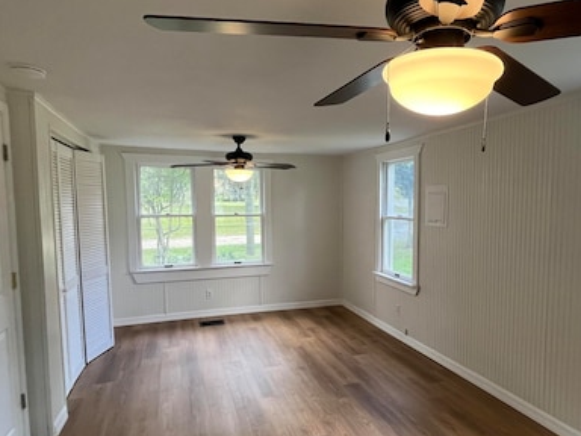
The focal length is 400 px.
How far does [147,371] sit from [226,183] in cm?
262

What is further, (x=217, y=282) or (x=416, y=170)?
(x=217, y=282)

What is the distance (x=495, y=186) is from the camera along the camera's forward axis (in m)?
3.06

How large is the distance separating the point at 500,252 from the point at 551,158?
0.82 metres

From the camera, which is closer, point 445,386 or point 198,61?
point 198,61

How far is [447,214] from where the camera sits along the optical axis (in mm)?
3649

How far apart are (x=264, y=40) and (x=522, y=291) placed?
248 cm

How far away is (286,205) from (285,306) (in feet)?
4.85

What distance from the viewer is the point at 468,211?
11.0 feet

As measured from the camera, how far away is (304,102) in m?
2.72

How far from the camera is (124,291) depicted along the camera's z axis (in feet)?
17.5

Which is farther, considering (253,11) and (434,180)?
(434,180)

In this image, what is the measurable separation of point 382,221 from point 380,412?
247 centimetres

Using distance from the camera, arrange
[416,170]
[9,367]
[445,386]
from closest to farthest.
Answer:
1. [9,367]
2. [445,386]
3. [416,170]

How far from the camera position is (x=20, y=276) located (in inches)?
105

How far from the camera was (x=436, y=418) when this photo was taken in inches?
110

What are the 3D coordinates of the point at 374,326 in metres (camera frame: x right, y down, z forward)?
(1.10, 1.39, 4.98)

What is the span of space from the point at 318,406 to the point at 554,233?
2.13 meters

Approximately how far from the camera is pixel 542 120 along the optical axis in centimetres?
263

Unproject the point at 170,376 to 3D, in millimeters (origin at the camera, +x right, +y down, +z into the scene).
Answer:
(-1068, 1454, 3761)

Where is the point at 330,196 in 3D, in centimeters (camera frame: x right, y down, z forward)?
(64, -32, 596)

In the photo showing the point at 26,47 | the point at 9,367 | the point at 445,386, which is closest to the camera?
the point at 26,47

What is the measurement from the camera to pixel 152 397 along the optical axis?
337cm
